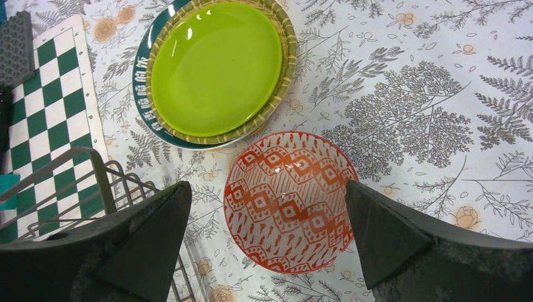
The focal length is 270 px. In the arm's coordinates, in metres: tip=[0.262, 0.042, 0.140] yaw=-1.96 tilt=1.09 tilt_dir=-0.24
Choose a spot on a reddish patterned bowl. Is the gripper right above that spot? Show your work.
Reddish patterned bowl: at (287, 220)
Where the gripper would land: (305, 196)
Gap right in the picture ≈ -0.019 m
Gap up in the picture ≈ -0.023 m
Picture right, in the arm's axes = (cos(yaw), sin(yaw)) = (cos(-1.96), sin(-1.96)) = (-0.379, -0.925)
Picture up, in the arm's axes = (-sin(yaw), cos(yaw)) = (0.925, -0.379)
Move = gap right · picture right + gap up · picture up = -0.019 · (-0.379, -0.925) + (-0.023) · (0.925, -0.379) = (-0.014, 0.026) m
Goal = tip + move = (0.262, 0.042) + (-0.014, 0.026) = (0.248, 0.068) m
Distance to move = √((-0.014)² + 0.026²) = 0.030 m
Lined up (within 0.02 m)? 0.030 ≥ 0.02, so no
